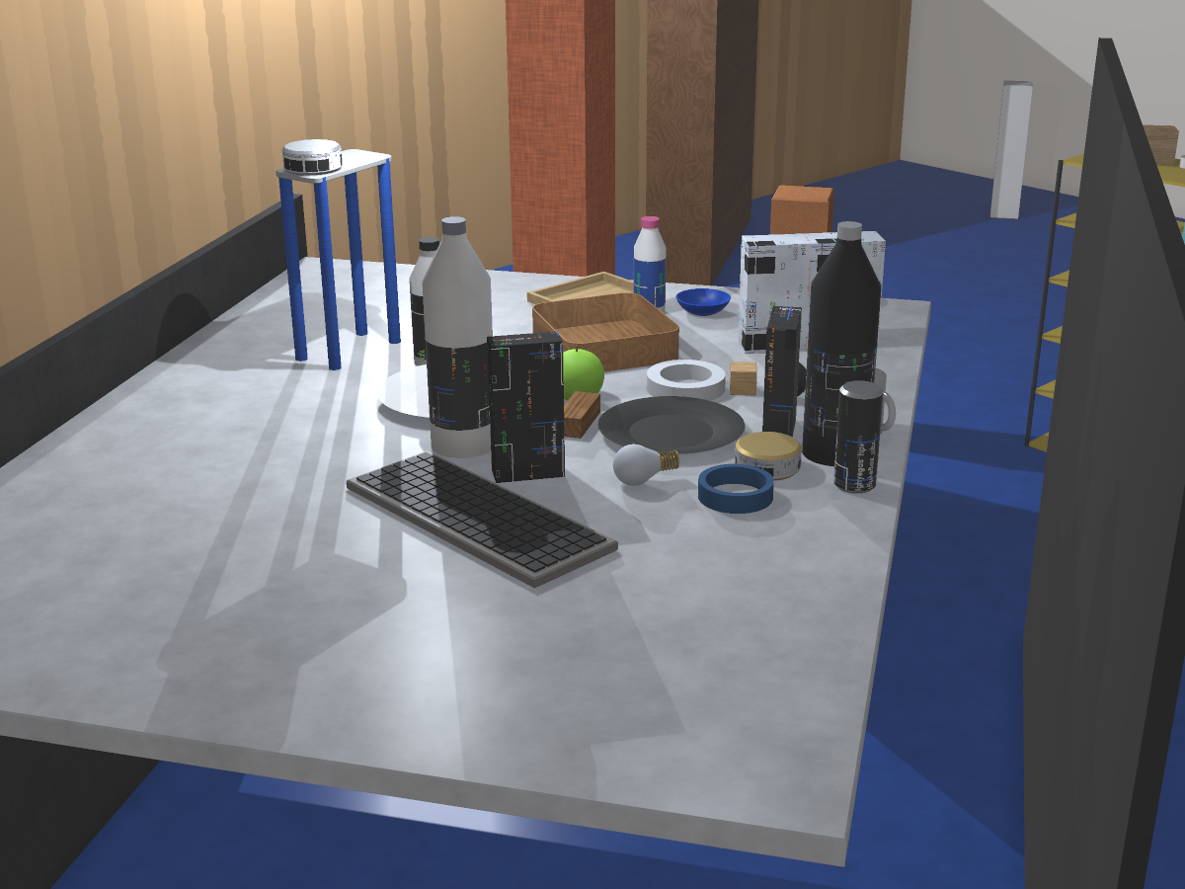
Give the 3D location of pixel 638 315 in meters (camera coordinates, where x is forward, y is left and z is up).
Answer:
(2.479, -0.075, 0.210)

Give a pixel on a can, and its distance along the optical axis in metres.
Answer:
[770, 453], 1.928 metres

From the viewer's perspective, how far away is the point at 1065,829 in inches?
66.64

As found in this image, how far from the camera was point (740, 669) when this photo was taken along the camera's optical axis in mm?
1533

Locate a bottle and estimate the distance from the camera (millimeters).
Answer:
(457,345), 1942 millimeters

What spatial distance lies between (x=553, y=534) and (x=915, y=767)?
980 mm

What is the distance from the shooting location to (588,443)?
6.723 ft

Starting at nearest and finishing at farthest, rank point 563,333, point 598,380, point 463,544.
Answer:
1. point 463,544
2. point 598,380
3. point 563,333

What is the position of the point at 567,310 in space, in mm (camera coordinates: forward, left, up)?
(2451, 41, 216)

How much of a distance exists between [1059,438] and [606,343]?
73.0 cm

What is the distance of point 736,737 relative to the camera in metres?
1.425

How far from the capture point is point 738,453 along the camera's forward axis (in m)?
1.948

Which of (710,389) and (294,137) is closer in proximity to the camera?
(710,389)

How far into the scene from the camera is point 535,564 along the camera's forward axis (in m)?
1.702

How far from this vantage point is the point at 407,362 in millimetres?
2334

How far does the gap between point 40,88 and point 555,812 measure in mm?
2975

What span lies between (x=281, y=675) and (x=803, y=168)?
15.167 ft

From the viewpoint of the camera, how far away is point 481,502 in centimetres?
184.7

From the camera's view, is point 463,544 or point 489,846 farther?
point 489,846
